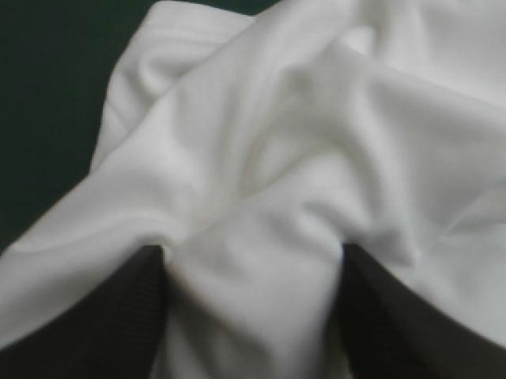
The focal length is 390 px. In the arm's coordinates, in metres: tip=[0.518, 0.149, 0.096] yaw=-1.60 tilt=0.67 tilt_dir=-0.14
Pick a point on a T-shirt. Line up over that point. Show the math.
T-shirt: pixel (277, 142)
Going straight down, the gripper lands at: (254, 272)
Error right in the image ≈ 0.009 m
Error up in the image ≈ 0.041 m
Image right, in the arm's axes = (cos(yaw), sin(yaw)) = (cos(-1.60), sin(-1.60)) = (-0.029, -1.000)
Image up, in the arm's axes = (-sin(yaw), cos(yaw)) = (1.000, -0.029)
Move = error right * image right + error up * image up = 0.009 * (-0.029, -1.000) + 0.041 * (1.000, -0.029) = (0.041, -0.010) m
New position = tip + move = (0.518, 0.149) + (0.041, -0.010) = (0.559, 0.139) m
Distance to move = sqrt(0.041^2 + (-0.010)^2) = 0.042 m
Lined up before the move (within 0.02 m)? 0.042 >= 0.02, so no
